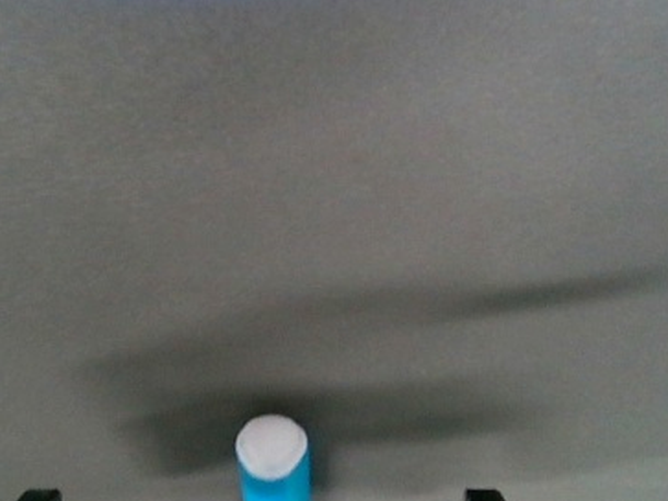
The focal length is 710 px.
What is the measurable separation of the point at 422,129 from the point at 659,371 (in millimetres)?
75

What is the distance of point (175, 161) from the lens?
4.35 inches

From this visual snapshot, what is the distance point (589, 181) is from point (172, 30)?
0.224 feet

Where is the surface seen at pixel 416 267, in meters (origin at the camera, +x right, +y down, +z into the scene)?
(0.014, 0.003, 0.126)

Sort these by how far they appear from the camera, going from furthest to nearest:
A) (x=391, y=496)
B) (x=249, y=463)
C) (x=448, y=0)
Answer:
(x=391, y=496) > (x=249, y=463) > (x=448, y=0)

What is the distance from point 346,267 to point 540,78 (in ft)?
0.14

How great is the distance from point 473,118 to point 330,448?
0.274 ft

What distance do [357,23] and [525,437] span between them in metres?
0.10

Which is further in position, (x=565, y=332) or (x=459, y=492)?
(x=459, y=492)

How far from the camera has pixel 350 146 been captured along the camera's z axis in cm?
11.0

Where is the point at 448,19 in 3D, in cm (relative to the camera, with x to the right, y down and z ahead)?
(1.5, -3.1, 9.8)

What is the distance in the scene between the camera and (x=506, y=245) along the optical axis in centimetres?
12.3

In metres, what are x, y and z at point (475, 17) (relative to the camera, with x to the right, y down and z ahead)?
(0.019, -0.032, 0.098)

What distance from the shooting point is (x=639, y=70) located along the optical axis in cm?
10.4

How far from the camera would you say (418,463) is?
0.16m

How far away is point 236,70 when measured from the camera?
102mm

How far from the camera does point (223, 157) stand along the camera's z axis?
0.11m

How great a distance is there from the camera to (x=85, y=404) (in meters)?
0.15

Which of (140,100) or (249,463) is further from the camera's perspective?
(249,463)

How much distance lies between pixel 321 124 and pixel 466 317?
4.9 cm

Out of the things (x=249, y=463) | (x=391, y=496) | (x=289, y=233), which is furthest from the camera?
(x=391, y=496)

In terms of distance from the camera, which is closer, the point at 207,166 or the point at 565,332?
the point at 207,166

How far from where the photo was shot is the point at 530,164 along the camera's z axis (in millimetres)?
113
